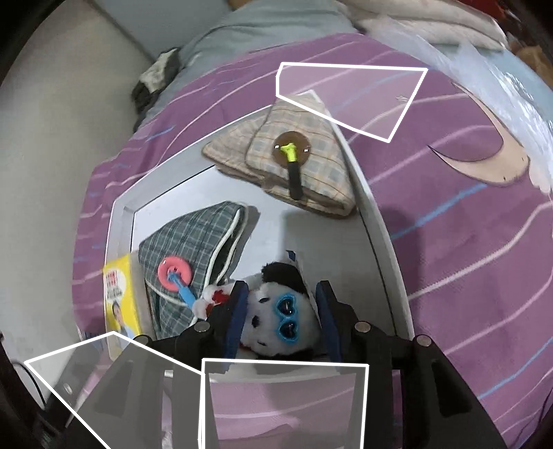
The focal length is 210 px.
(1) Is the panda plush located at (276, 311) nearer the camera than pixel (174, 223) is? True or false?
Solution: True.
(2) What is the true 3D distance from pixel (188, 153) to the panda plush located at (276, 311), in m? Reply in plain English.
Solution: Straight-line distance, pixel (188, 153) to the panda plush located at (276, 311): 0.168 metres.
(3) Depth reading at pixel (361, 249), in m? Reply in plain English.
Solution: The distance between the lens and pixel (361, 249) is 0.129 metres.
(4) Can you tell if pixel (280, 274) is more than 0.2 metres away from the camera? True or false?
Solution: False.
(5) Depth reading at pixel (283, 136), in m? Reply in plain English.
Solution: Pixel (283, 136) appears at a camera distance of 0.125 metres.
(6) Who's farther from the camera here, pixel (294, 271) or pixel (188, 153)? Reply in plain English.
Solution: Of pixel (294, 271) and pixel (188, 153), the one sitting further away is pixel (188, 153).
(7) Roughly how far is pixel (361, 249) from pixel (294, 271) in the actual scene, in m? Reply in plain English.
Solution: As the crow flies, pixel (361, 249) to pixel (294, 271) is 0.045 metres.
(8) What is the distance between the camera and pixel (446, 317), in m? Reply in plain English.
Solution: Pixel (446, 317) sits 0.090 metres from the camera.
